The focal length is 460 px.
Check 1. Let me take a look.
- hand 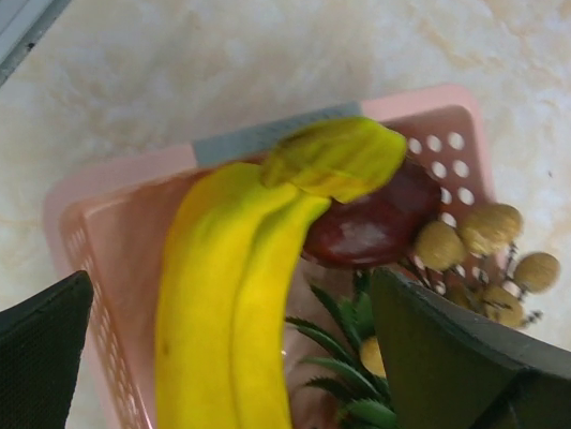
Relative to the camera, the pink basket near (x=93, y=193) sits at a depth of 17.4 cm.
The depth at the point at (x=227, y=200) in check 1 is 20.2 cm.
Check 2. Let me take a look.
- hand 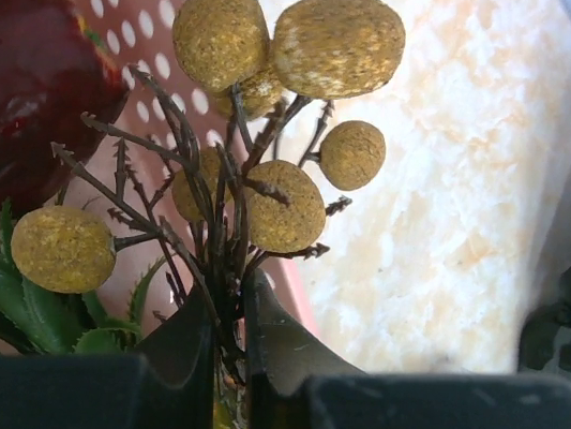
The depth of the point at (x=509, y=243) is 45.2 cm.
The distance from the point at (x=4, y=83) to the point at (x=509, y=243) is 44.4 cm.
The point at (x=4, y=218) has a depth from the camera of 13.0 cm.
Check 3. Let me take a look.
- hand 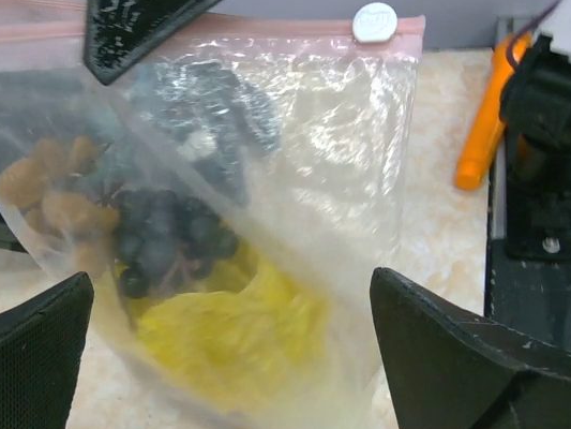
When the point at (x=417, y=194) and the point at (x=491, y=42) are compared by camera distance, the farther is the point at (x=491, y=42).
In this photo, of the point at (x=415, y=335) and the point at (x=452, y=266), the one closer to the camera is the point at (x=415, y=335).
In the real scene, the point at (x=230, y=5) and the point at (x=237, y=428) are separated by 67.2 cm, point to point.
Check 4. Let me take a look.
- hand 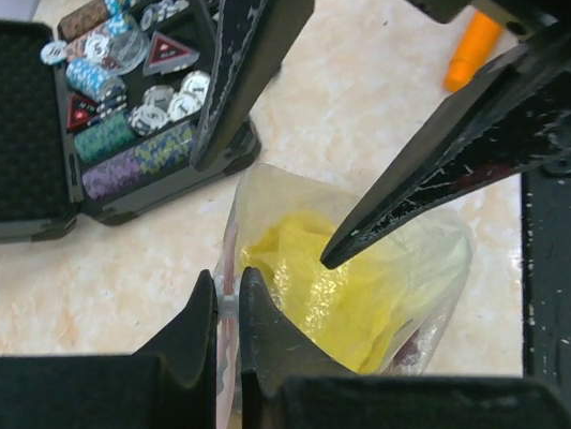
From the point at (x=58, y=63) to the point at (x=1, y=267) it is 28.0 cm.
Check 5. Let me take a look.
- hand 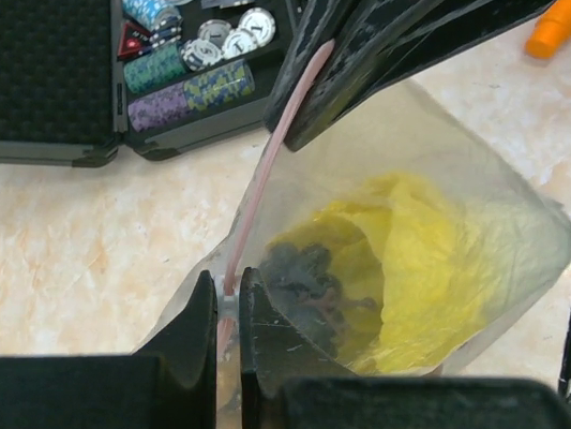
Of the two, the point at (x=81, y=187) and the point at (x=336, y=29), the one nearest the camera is the point at (x=336, y=29).
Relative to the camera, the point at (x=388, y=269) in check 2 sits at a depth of 34.7 cm.
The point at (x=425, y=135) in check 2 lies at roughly 35.4 cm from the camera.
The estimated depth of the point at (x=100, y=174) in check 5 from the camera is 55.6 cm.
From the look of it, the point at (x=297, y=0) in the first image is 28.9 cm from the camera.
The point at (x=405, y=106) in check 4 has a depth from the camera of 49.7 cm.
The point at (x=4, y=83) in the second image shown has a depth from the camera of 11.0 cm.
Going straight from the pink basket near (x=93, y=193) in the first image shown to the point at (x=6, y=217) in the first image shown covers 9.7 cm.
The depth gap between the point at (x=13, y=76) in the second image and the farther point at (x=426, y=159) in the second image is 24.9 cm.
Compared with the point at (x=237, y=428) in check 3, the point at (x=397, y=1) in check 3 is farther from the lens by 32.9 cm.
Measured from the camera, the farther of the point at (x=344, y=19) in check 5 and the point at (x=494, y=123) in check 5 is the point at (x=494, y=123) in check 5.
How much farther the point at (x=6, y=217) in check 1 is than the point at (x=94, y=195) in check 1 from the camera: 6.0 cm.
